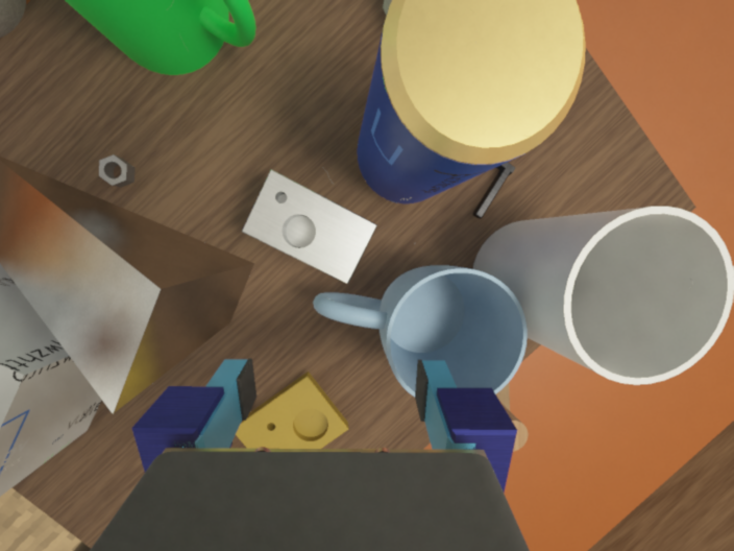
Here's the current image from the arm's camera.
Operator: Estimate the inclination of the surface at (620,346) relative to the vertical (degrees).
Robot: 0 degrees
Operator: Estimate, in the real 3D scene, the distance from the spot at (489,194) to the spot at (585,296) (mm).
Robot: 98 millimetres
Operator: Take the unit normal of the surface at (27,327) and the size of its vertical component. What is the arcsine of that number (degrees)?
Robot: 0 degrees
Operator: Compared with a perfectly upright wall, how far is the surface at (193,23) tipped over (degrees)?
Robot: 0 degrees
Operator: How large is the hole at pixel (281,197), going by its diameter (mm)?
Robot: 7 millimetres
